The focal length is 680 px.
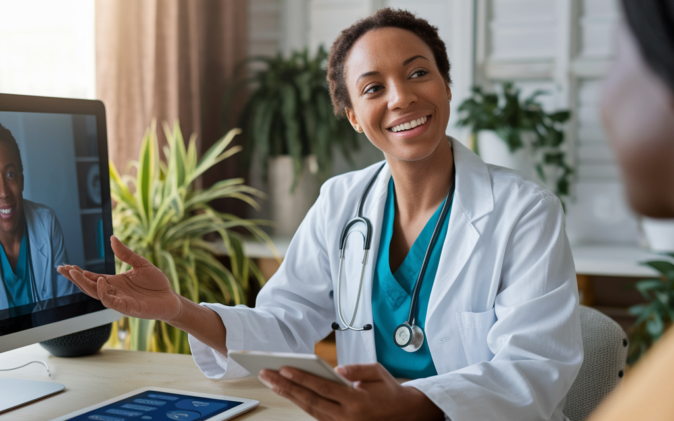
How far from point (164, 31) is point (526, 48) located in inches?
61.3

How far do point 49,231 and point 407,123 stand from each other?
75 centimetres

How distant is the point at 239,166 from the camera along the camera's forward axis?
329 centimetres

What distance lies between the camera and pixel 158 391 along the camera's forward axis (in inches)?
43.2

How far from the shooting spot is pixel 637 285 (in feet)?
8.01

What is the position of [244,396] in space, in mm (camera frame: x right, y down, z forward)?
(-151, 303, 1101)

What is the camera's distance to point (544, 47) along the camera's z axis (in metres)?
3.00

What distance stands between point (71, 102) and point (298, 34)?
2.26m

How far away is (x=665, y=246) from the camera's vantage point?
8.76ft

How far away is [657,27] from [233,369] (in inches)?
35.6

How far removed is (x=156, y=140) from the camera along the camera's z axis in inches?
110

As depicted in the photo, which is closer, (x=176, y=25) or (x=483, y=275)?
(x=483, y=275)

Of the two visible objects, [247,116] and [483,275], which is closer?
[483,275]

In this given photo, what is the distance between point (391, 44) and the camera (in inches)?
57.2

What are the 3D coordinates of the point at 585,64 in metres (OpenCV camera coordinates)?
(1.05, -0.62, 2.94)

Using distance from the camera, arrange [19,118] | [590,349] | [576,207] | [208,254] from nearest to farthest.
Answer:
1. [19,118]
2. [590,349]
3. [208,254]
4. [576,207]

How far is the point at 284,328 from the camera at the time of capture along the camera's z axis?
54.6 inches

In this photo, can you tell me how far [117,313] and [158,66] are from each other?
5.81ft

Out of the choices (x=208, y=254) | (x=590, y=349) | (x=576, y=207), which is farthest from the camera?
(x=576, y=207)

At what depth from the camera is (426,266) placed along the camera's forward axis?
1349mm

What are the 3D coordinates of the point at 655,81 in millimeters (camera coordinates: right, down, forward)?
(219, -88, 480)

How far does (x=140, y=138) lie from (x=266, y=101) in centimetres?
61

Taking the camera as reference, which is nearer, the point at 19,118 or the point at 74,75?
the point at 19,118
